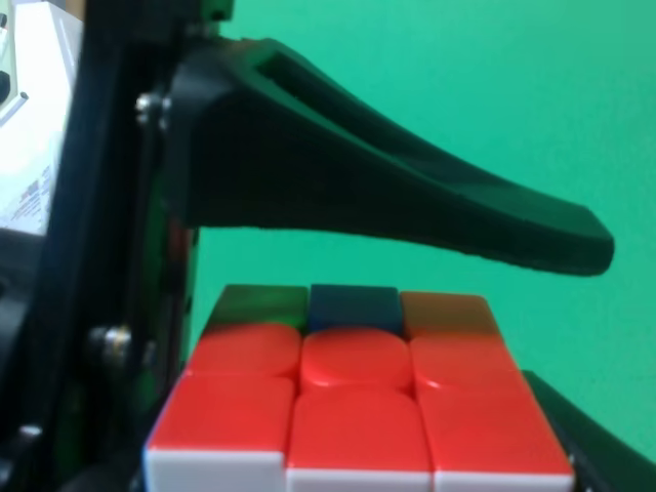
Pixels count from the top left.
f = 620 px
Is the spot at x=608, y=298 at a shallower depth than the spot at x=347, y=464? Return a boolean. false
From this vantage point, how far off is the spot at x=609, y=214? Tell me briefly. It's roughly 35.0 cm from the lens.
Quick one: depth of the spot at x=540, y=437? Tell me briefly. Its depth is about 8.1 cm.
Estimate the real-world distance between the spot at x=386, y=316 and the spot at x=347, y=464. Tell me briefly. Roughly 3.9 cm.
So how far is the spot at x=609, y=214 from the spot at x=626, y=242? Tell me briefly. Looks like 1.8 cm.
quick check: the spot at x=626, y=242 or the spot at x=386, y=375 closer to cam? Tell me briefly. Closer: the spot at x=386, y=375
how far away is the spot at x=386, y=316 from the camera in this shot
Tell me briefly. Roughly 11.1 cm from the viewpoint.
Distance, the spot at x=540, y=437 to the spot at x=608, y=298? Tell me briefly. 28.9 cm
